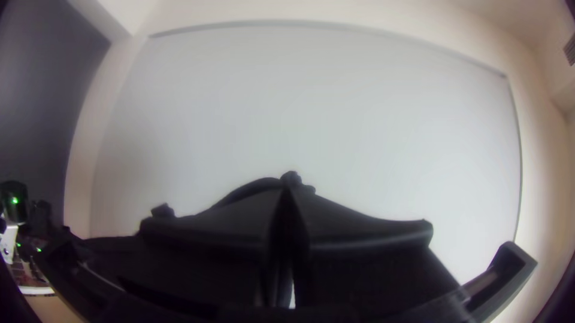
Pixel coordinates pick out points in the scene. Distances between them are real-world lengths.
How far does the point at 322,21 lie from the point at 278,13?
17.5cm

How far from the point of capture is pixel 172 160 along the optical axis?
1.944 feet

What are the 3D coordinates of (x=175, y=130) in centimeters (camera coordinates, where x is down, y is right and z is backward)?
(-2.4, -37.9, -62.1)

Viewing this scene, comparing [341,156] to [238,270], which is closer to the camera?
[238,270]

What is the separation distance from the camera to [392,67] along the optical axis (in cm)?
56.3

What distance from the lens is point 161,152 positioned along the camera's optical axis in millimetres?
608

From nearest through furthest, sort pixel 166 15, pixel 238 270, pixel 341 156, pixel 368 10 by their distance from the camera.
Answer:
pixel 238 270 → pixel 341 156 → pixel 368 10 → pixel 166 15

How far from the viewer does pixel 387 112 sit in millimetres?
529

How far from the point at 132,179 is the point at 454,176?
107.9cm

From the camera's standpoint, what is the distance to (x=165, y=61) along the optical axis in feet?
2.386

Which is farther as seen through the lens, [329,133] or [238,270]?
[329,133]

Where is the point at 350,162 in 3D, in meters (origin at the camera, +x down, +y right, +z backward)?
(0.066, 0.161, -0.511)

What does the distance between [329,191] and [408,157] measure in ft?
0.772

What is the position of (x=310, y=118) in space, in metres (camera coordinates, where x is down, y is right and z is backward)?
(-0.051, 0.061, -0.559)

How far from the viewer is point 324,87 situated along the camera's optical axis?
578 millimetres

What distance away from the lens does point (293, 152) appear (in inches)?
21.30

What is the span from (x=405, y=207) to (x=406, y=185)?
0.195ft

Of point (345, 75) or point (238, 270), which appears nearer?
point (238, 270)

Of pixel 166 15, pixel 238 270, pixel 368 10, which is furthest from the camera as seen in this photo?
pixel 166 15

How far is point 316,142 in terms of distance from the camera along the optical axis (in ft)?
1.768

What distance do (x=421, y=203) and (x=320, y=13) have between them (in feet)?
2.351

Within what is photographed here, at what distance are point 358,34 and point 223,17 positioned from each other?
21.84 inches

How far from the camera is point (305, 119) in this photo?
1.836 feet
